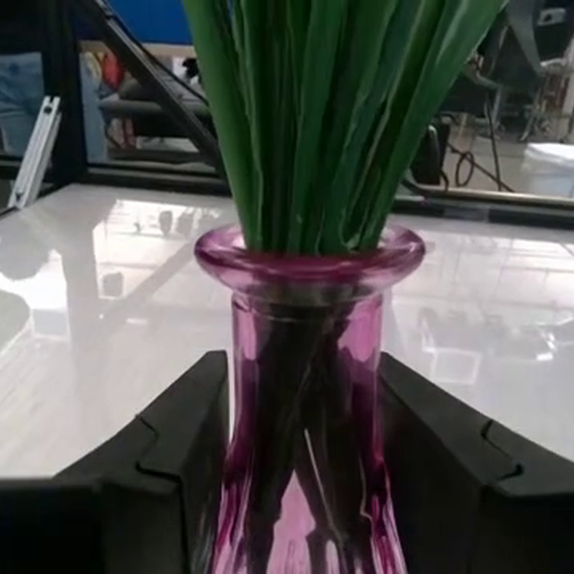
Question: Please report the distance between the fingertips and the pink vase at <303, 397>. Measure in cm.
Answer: The separation between the fingertips and the pink vase at <303, 397> measures 2.6 centimetres.

